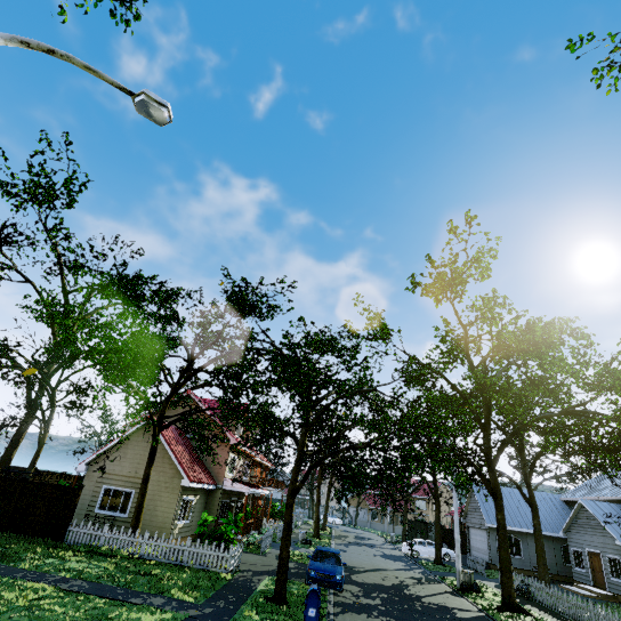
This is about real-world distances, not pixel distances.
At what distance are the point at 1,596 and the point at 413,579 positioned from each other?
833 inches

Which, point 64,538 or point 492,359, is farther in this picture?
point 492,359

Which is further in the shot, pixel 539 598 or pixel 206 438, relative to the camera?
pixel 539 598

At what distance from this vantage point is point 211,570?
15094mm

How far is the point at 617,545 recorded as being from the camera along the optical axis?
23699 millimetres

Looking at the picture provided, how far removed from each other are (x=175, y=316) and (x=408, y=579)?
877 inches

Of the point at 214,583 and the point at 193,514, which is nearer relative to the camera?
the point at 214,583

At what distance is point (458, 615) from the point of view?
15218 millimetres

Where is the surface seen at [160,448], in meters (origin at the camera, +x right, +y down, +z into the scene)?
(-9.08, 8.32, 21.47)

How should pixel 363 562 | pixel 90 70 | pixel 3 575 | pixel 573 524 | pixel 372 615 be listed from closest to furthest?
pixel 90 70, pixel 3 575, pixel 372 615, pixel 363 562, pixel 573 524

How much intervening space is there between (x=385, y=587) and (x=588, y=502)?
18304mm

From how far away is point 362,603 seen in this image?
14.9m

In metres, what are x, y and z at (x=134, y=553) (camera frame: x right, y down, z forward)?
(-8.31, 11.41, 16.56)

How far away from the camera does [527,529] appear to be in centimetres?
3047

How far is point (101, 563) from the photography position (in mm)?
13972

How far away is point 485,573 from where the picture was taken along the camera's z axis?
2656cm

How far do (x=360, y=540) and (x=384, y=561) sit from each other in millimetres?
15024

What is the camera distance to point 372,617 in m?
13.2

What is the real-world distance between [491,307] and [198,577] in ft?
53.2

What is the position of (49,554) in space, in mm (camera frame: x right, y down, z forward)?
(-10562, 9865, 14137)

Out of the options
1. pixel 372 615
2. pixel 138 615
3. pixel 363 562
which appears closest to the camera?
pixel 138 615

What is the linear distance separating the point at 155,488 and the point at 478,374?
1883 centimetres

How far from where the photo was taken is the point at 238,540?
23310 mm
